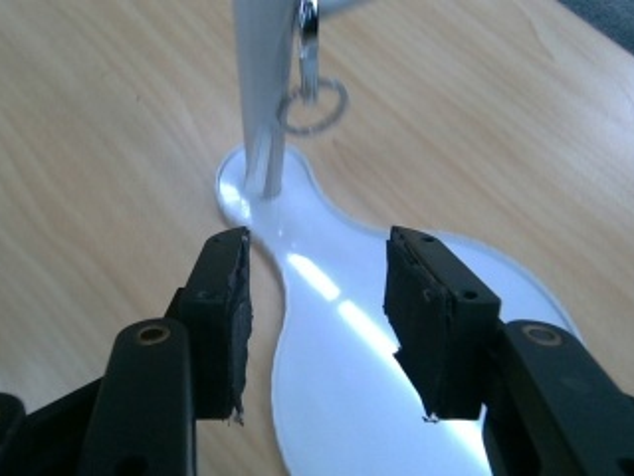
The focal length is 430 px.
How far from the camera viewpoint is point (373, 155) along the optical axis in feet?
0.93

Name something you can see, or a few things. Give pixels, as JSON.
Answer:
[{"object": "small metal ring", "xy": [314, 110]}]

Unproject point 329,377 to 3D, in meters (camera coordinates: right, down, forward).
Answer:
(0.006, 0.072, 0.223)

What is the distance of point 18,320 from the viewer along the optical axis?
227 millimetres

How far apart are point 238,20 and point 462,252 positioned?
176mm

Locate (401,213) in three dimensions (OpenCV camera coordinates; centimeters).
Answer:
(5.1, -1.5, 27.1)

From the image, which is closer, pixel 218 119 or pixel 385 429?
pixel 385 429

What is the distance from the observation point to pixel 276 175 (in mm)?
235

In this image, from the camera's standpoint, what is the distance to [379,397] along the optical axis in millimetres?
223

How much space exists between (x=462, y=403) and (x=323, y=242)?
173 millimetres

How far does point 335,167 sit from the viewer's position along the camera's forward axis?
0.28 metres

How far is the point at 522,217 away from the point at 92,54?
0.31m

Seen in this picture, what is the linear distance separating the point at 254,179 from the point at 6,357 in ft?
0.55

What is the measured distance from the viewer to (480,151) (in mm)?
290

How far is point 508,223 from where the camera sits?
0.904ft

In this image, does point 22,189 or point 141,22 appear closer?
point 22,189

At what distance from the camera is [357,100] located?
0.29 metres

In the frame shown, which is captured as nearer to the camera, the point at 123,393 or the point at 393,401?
the point at 123,393
